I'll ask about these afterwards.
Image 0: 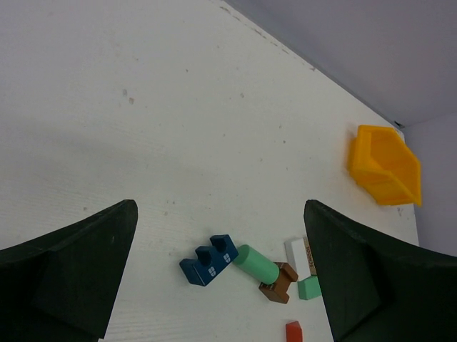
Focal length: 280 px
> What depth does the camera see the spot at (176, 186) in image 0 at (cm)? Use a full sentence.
The camera is separated from the spot at (176, 186) in image 0 by 33.2 centimetres.
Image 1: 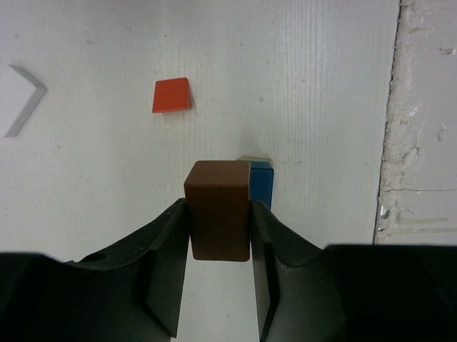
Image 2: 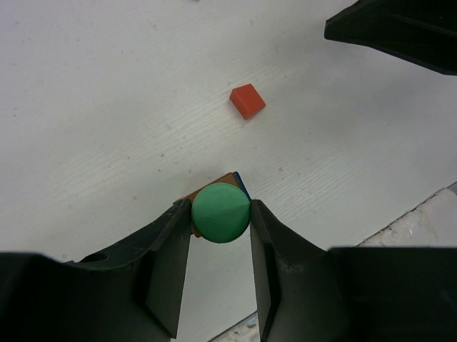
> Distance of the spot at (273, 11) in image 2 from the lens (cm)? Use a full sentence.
The camera sees the spot at (273, 11) in image 2 at a depth of 29.8 centimetres.
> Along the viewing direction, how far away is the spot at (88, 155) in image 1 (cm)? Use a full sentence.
Seen from the camera, the spot at (88, 155) in image 1 lies at a depth of 26.5 centimetres.
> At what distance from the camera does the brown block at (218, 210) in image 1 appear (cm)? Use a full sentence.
The brown block at (218, 210) in image 1 sits 13.0 centimetres from the camera.
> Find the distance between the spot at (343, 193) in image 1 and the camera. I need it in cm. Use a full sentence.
The spot at (343, 193) in image 1 is at a depth of 26.6 centimetres.
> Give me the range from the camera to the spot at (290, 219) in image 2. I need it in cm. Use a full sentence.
The range from the camera to the spot at (290, 219) in image 2 is 29.1 centimetres.
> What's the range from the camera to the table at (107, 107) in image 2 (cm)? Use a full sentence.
The camera is separated from the table at (107, 107) in image 2 by 27.2 centimetres.
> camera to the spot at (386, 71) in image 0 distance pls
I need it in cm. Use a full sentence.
As far as I can tell, the spot at (386, 71) in image 0 is 66.2 centimetres from the camera.
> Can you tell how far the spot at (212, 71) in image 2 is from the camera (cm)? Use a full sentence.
The spot at (212, 71) in image 2 appears at a camera distance of 28.7 centimetres.
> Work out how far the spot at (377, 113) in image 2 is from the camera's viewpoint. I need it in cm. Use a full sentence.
Measured from the camera, the spot at (377, 113) in image 2 is 30.8 centimetres away.
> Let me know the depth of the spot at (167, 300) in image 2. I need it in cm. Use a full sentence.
The scene depth at the spot at (167, 300) in image 2 is 9.6 centimetres.
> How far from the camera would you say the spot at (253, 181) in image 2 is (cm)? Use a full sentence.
From the lens, the spot at (253, 181) in image 2 is about 28.8 centimetres away.
